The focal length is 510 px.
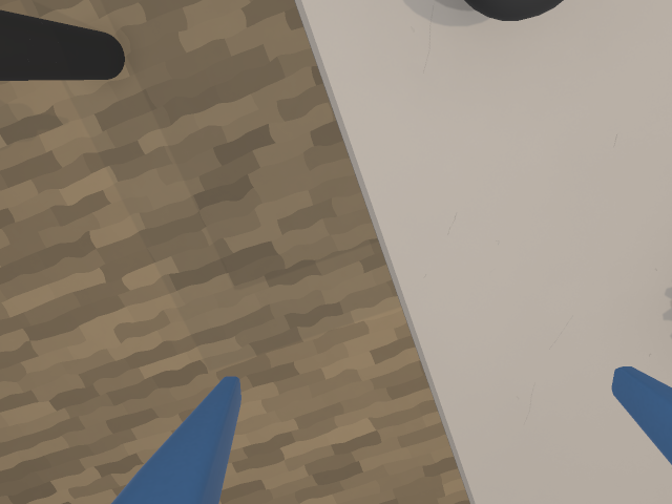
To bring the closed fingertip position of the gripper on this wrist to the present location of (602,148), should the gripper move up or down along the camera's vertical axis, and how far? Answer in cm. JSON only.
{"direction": "up", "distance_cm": 6.2}

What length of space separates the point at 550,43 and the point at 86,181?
1.10 metres

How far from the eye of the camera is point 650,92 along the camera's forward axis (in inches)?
6.93

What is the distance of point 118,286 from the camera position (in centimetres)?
116.1

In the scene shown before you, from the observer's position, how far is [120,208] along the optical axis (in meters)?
1.10

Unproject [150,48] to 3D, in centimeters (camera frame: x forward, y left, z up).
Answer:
(100.1, 36.9, 40.3)

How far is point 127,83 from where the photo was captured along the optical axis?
3.347 feet

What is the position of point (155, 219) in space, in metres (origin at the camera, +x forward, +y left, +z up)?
(1.114, 0.399, 0.070)

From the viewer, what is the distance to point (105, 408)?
4.155 feet

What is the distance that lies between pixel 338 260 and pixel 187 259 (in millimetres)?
343

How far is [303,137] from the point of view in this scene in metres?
1.07

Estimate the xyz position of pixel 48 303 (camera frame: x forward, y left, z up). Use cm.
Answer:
(116.9, 67.0, -12.1)

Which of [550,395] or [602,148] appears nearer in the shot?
[602,148]

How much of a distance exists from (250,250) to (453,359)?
96.9cm

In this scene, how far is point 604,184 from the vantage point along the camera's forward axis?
0.609ft

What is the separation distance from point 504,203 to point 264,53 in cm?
93.1

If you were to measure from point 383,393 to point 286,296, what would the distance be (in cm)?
35.7

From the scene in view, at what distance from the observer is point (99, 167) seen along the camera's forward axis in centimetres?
107.2

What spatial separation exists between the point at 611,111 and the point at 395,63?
77 mm

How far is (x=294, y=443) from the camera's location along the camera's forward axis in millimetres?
1320

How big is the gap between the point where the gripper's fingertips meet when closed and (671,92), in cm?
14.7

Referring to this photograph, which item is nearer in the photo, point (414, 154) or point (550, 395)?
point (414, 154)

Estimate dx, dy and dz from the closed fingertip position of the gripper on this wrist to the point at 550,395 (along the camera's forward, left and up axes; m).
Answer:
(0.115, -0.072, -0.034)
